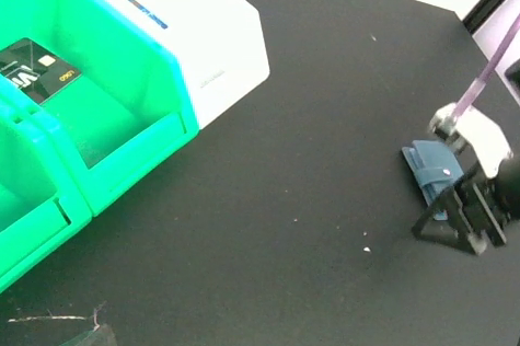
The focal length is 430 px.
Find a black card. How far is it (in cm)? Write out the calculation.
Position in the image: (30, 66)
Endpoints: (7, 47), (60, 88)
Span in the image = sqrt((60 - 7)^2 + (88 - 47)^2) = 67 px
Actual span: about 5.3 cm
Depth = focal length * actual span / span in the image = 430 * 5.3 / 67 = 34.0 cm
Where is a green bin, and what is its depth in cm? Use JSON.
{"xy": [117, 120], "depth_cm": 36.5}
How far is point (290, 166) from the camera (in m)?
0.44
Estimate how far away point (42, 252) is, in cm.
25.8
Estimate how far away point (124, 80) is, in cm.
35.3
